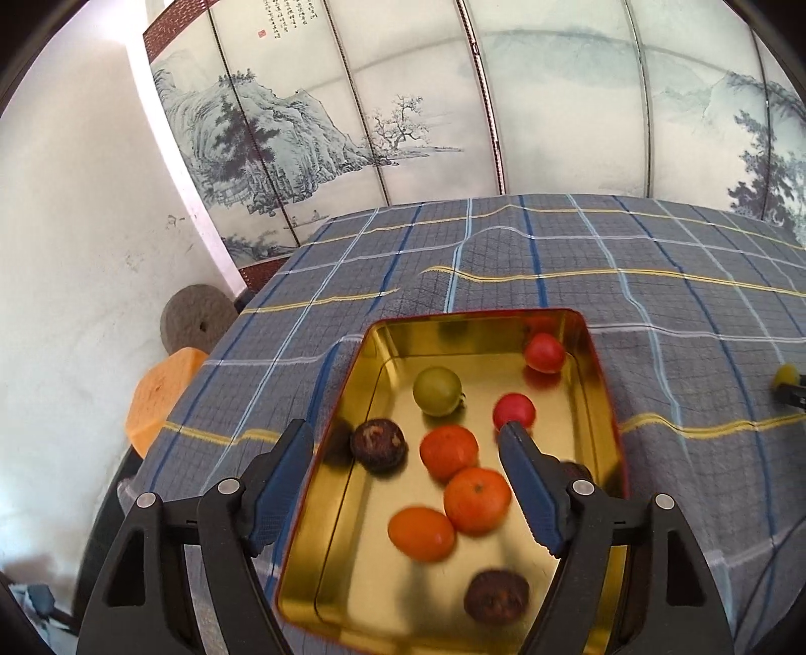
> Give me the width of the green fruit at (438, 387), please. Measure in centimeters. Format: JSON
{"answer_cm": 3.6}
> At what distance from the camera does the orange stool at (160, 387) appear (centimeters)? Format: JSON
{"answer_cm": 65.2}
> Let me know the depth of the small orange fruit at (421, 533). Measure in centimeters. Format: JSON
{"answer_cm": 14.6}
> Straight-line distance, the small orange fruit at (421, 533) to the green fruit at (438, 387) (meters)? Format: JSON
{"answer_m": 0.103}
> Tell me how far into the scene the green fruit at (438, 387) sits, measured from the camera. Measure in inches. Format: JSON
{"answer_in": 8.6}
